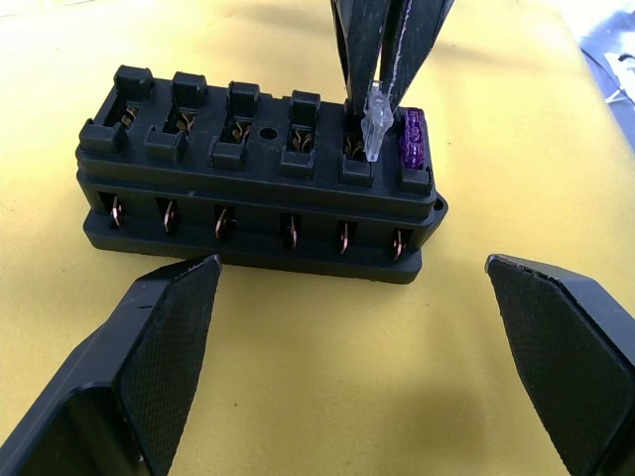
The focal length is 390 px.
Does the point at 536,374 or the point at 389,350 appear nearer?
the point at 536,374

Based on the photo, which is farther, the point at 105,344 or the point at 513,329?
the point at 513,329

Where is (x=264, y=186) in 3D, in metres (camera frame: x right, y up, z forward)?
(-0.013, 0.012, 0.095)

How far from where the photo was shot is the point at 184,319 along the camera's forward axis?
0.249 ft

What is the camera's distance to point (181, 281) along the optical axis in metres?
0.08

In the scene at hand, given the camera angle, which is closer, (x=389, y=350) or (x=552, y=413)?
(x=552, y=413)

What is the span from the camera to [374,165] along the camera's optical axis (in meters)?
0.10

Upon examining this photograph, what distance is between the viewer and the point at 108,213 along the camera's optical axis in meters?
0.10

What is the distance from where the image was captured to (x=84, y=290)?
10.2cm

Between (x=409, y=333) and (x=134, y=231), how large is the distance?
0.260ft

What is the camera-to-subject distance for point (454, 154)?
0.482 feet

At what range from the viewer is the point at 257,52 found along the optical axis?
169mm

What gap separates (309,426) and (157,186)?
69 millimetres

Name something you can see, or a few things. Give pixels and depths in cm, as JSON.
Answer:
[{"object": "purple fuse", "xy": [411, 138], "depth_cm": 9.7}]

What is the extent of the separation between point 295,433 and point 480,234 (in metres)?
0.08

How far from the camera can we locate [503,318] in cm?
9.2

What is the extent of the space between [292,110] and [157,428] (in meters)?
0.08

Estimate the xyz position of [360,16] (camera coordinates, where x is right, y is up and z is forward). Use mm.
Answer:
(10, 50, 89)
